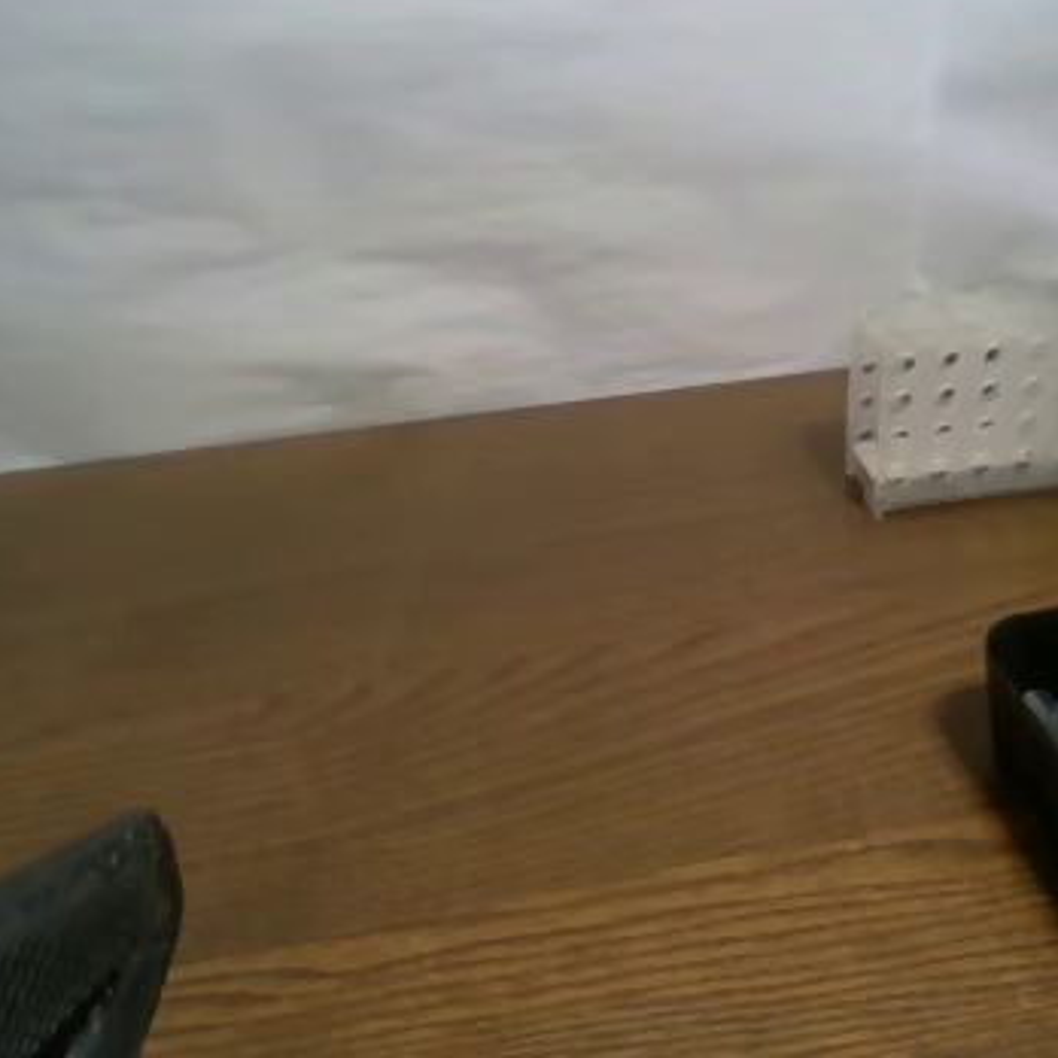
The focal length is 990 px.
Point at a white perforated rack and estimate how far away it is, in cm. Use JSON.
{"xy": [1026, 384], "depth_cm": 47.5}
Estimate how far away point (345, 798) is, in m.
0.346
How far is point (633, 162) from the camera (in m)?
0.574
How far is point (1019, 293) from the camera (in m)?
0.493
